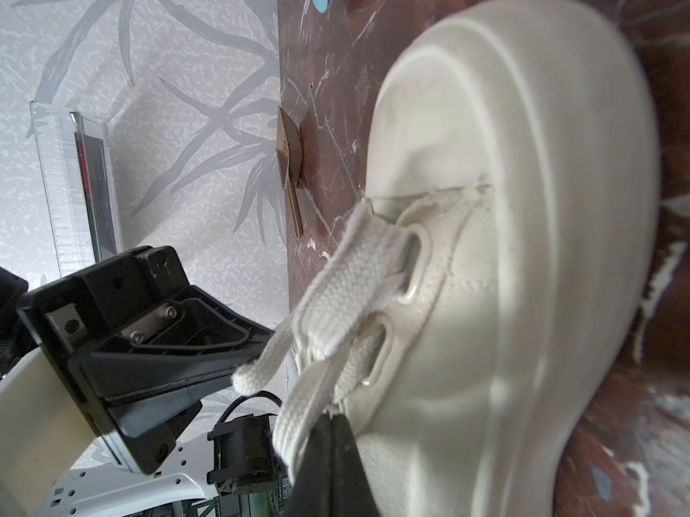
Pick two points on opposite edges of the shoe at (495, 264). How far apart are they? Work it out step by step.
Real size ≈ 7.8 cm
Edge pixels: (358, 205), (629, 323)
Size in pixels = √((629 − 358)² + (323 − 205)²) = 296 px
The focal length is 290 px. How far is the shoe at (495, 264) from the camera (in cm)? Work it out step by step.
Distance = focal length × real size / size in pixels = 290 × 7.8 / 296 = 7.6 cm
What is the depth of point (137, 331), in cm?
14.5
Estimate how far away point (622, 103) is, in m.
0.066
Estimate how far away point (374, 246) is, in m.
0.083
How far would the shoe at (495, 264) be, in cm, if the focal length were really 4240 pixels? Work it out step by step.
Distance = focal length × real size / size in pixels = 4240 × 7.8 / 296 = 111.7 cm
